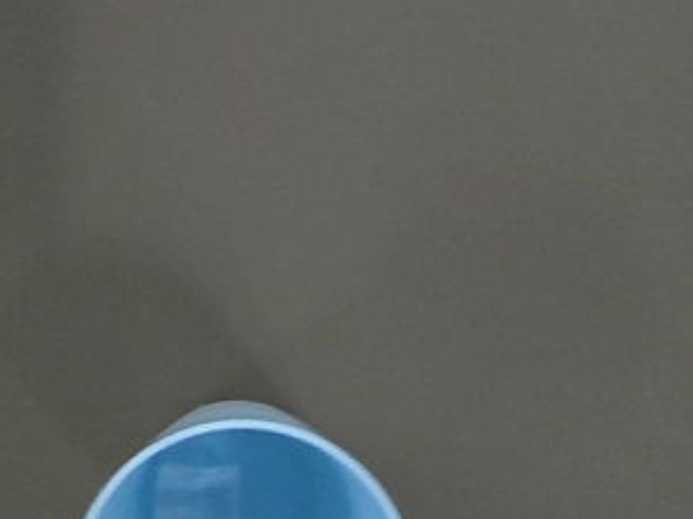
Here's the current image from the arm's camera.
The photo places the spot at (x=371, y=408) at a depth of 32 cm.
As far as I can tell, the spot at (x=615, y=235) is 33 cm from the camera.
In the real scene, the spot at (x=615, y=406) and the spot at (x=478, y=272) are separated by 6 cm, point to point.
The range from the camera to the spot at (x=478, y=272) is 33 cm.
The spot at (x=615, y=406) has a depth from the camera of 33 cm.
